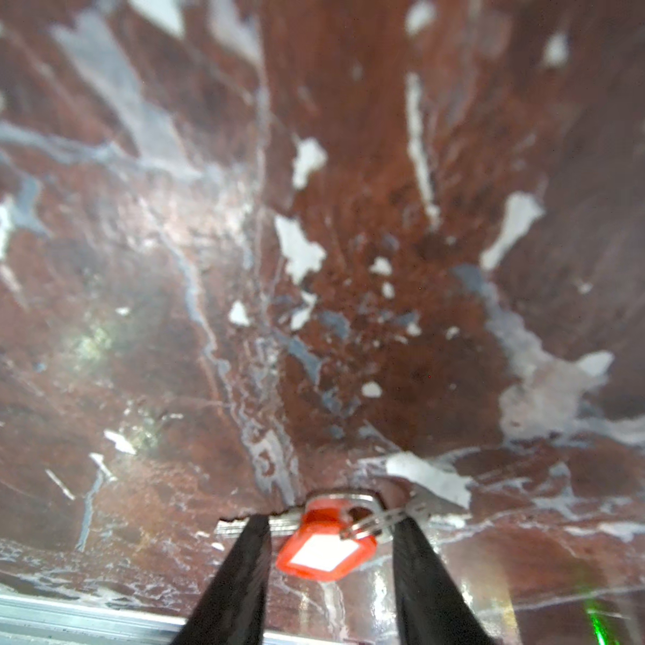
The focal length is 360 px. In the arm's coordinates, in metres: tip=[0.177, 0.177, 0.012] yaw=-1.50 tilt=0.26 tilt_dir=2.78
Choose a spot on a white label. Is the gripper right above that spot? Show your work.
White label: at (324, 544)
Spot straight below the gripper: (323, 526)
Offset right in the picture ≈ 0.000 m
Offset up in the picture ≈ -0.008 m
Picture right, in the arm's axes = (cos(yaw), sin(yaw)) = (cos(-1.50), sin(-1.50)) = (0.071, -0.997)
Picture up, in the arm's axes = (-sin(yaw), cos(yaw)) = (0.997, 0.071)
Move = offset right * picture right + offset up * picture up = 0.000 * (0.071, -0.997) + (-0.008) * (0.997, 0.071) = (-0.008, -0.001) m
New position = tip + move = (0.177, 0.177) + (-0.008, -0.001) = (0.169, 0.176) m
Distance to move = sqrt((-0.008)^2 + (-0.001)^2) = 0.008 m
Lined up (within 0.02 m)? 0.008 < 0.02, so yes
